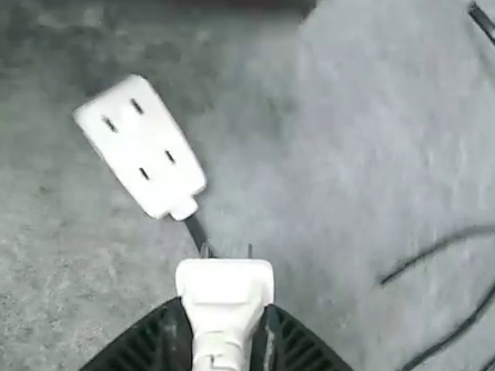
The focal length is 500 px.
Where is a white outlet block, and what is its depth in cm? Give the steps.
Pixel: (141, 143)
Endpoints: (105, 91), (190, 213)
Span in pixels = sqrt((190 - 105)**2 + (213 - 91)**2) = 149 px
Real span ~ 5.9 cm
Distance from the camera = focal length * real span / span in pixels = 500 * 5.9 / 149 = 19.8 cm
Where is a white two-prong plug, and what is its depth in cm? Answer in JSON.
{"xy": [223, 289], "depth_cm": 12.1}
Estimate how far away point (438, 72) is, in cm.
24.9
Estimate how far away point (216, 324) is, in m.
0.12
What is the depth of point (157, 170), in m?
0.20
